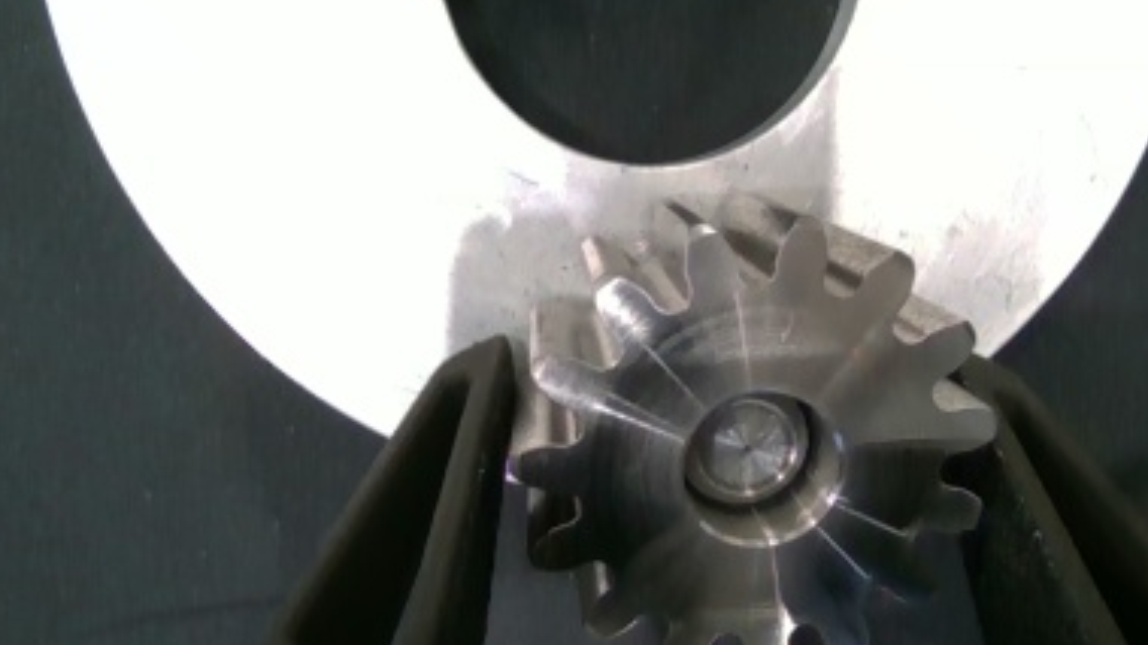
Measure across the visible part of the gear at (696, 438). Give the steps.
Physical span ≈ 4.3 cm
Edges: (530, 418), (939, 469)
Apparent span = sqrt((939 - 530)^2 + (469 - 418)^2) = 412 px
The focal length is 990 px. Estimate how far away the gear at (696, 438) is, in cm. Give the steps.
Distance = focal length * physical span / apparent span = 990 * 4.3 / 412 = 10.3 cm
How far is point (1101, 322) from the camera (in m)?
0.144
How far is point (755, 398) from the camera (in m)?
0.102
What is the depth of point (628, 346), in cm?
9.9
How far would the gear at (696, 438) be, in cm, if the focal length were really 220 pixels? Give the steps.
Distance = focal length * physical span / apparent span = 220 * 4.3 / 412 = 2.3 cm
